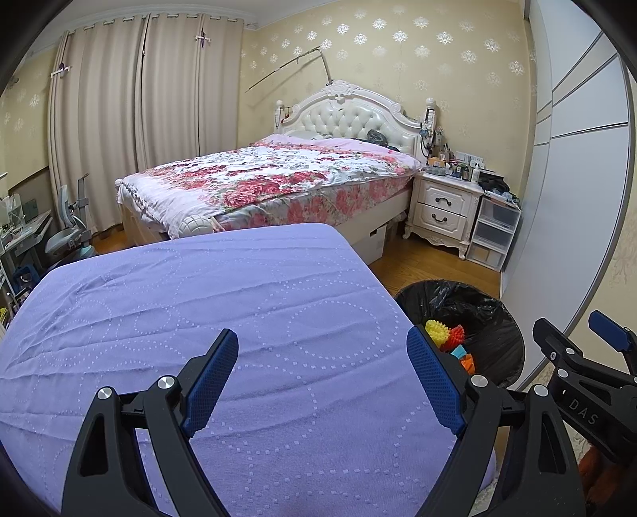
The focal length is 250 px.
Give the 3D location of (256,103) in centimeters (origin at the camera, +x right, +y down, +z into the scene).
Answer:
(-90.3, -225.7, 274.1)

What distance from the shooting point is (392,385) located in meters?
0.202

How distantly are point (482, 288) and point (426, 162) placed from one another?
1.143m

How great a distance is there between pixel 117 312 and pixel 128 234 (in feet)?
6.553

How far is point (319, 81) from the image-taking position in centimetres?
213.6

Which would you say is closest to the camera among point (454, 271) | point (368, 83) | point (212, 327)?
point (212, 327)

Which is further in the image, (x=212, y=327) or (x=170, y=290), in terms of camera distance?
(x=170, y=290)

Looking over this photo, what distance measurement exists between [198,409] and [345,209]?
1.080 m

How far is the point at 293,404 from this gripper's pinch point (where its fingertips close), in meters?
0.104

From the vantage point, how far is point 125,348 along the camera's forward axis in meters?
0.209

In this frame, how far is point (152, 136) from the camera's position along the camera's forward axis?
6.289 ft

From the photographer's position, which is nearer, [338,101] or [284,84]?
[338,101]

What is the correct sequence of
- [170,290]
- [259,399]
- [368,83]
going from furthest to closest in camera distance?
[368,83]
[170,290]
[259,399]

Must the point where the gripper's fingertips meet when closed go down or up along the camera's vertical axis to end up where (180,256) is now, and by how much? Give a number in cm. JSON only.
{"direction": "up", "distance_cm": 5.4}

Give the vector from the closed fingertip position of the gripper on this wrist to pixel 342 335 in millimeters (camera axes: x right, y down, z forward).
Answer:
(22, 39, 125)

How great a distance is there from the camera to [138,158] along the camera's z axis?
1881mm

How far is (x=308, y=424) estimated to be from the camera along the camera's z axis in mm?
171

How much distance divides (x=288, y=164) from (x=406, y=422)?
1206 millimetres

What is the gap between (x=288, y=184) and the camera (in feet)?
2.738

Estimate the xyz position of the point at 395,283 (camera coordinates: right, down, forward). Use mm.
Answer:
(433, 98, 1402)

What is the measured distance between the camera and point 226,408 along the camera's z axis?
0.578 feet

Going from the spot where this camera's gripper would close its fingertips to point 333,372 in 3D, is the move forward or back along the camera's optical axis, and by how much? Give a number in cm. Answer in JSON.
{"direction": "forward", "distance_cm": 8.6}

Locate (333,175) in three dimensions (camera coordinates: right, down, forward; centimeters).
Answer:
(4.8, -39.4, 100.0)

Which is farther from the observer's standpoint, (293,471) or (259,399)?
(259,399)

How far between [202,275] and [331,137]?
2.303m

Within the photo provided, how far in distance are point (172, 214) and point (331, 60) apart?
2.540m

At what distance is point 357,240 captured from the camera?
130.5cm
